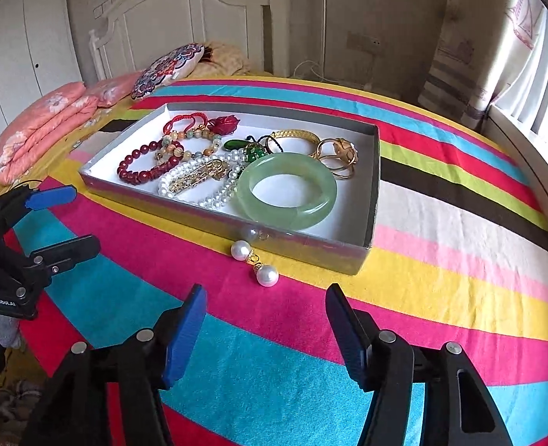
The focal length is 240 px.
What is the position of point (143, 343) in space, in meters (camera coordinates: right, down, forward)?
(-0.045, 0.041, 0.066)

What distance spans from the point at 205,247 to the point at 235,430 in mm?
125

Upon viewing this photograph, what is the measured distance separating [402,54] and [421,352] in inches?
44.47

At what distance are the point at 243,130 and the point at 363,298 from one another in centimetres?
22.8

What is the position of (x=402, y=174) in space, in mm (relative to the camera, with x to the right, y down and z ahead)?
(137, -52, 224)

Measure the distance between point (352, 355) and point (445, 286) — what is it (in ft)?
0.389

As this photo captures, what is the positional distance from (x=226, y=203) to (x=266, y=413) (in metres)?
0.154

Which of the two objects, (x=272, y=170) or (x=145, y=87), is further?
(x=145, y=87)

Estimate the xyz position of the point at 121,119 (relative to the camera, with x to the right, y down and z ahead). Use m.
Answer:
(-0.292, -0.204, 0.362)

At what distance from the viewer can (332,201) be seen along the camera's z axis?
17.0 cm

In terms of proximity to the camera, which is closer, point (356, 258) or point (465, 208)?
point (356, 258)

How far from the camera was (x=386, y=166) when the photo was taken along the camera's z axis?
232mm

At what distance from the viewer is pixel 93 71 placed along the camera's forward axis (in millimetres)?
1268

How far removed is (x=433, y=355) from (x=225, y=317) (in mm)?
114

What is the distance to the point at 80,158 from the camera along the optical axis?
0.915 feet

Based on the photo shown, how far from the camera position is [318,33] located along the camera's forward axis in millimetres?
791

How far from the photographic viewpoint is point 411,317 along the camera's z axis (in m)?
0.129

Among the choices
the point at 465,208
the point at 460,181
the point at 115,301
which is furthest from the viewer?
the point at 460,181

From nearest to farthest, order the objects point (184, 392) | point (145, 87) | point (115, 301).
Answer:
point (184, 392) → point (115, 301) → point (145, 87)

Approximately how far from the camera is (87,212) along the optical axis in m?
0.198

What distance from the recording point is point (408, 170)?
0.751 feet

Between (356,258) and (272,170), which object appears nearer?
(356,258)

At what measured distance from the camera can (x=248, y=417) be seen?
0.313 ft
